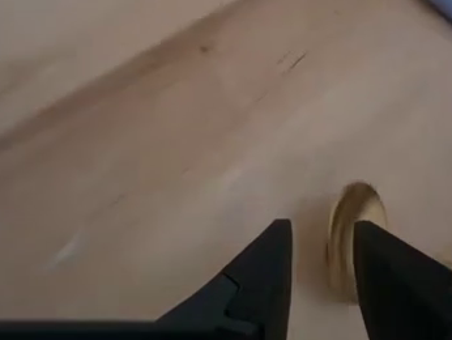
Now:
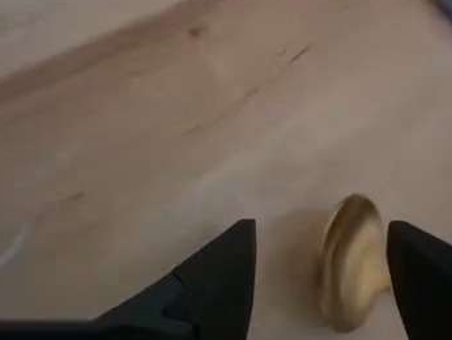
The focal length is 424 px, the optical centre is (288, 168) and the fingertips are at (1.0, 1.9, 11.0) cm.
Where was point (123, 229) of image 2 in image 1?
[160, 225]
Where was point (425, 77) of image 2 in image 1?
[416, 70]
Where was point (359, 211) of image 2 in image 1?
[362, 196]
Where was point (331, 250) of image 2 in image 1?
[338, 232]
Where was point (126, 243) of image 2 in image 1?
[164, 237]
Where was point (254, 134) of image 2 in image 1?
[263, 135]
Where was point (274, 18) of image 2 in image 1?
[274, 30]
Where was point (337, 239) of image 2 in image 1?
[342, 222]
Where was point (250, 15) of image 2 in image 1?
[252, 29]
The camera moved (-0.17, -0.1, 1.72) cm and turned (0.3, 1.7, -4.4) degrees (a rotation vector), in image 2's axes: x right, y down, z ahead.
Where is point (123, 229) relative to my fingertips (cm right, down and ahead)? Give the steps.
Same point in image 1: (160, 225)
Lens distortion: small
Corrected for the turn = (160, 225) rotated by (-0.3, -1.7, 4.4) degrees = (142, 217)
Shift in x = 142 - 123 = 19 px
Pixels from centre = 142 - 288 = -146 px
Depth = (focal length × move right - pixels from centre × move ahead) / shift = (424 × (-0.17) - (-146) × 1.72) / 19 = (-72.08 - (-251.12)) / 19 = 179.04 / 19 = 9.4 cm
Right of the camera = (x - centre x) × depth / focal length = (123 - 288) × 9.4 / 424 = -3.7 cm
Down from the camera = (y - centre y) × depth / focal length = (229 - 168) × 9.4 / 424 = 1.4 cm
Offset = (right, down, depth) - fingertips = (-3.7, 1.4, 9.4) - (1.0, 1.9, 11.0) = (-4.7, -0.5, -1.6) cm
Would the fingertips close on that exact spot? maybe
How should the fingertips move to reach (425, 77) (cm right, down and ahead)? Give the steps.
Same point in image 1: (416, 70)
Lens distortion: small
Corrected for the turn = (416, 70) rotated by (-0.3, -1.7, 4.4) degrees = (409, 83)
Shift in x = 409 - 425 = -16 px
Pixels from centre = 409 - 288 = 121 px
Depth = (focal length × move right - pixels from centre × move ahead) / shift = (424 × (-0.17) - 121 × 1.72) / (-16) = (-72.08 - 208.12) / (-16) = -280.2 / (-16) = 17.5 cm
Right of the camera = (x - centre x) × depth / focal length = (425 - 288) × 17.5 / 424 = 5.7 cm
Down from the camera = (y - centre y) × depth / focal length = (77 - 168) × 17.5 / 424 = -3.8 cm
Offset = (right, down, depth) - fingertips = (5.7, -3.8, 17.5) - (1.0, 1.9, 11.0) = (4.7, -5.7, 6.5) cm
Would the fingertips close on that exact spot? no
